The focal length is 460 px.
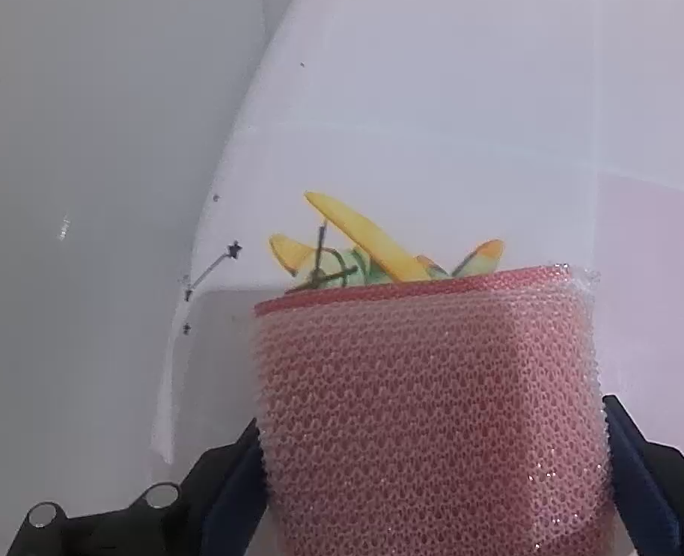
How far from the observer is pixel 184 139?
15.9 cm

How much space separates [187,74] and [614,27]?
162mm

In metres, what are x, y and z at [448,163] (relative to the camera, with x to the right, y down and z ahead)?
(0.032, -0.035, 0.136)

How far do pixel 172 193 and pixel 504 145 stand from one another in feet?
0.382

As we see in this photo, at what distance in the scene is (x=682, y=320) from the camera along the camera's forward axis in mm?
109

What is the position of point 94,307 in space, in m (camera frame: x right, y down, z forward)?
(-0.083, 0.009, 0.136)

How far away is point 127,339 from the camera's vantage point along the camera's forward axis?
151 mm

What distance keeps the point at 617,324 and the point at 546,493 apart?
59mm

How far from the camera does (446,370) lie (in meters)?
0.090

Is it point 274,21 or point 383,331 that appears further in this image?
point 274,21

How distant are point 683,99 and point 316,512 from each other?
175 millimetres

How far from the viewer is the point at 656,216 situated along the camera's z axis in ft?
0.384

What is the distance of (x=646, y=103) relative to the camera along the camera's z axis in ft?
0.412

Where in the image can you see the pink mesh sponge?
[433, 447]

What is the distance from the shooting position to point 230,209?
15.1 centimetres

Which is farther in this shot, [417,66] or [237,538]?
[417,66]

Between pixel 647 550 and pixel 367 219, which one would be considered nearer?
pixel 647 550

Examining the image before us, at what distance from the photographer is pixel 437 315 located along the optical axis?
3.69 inches
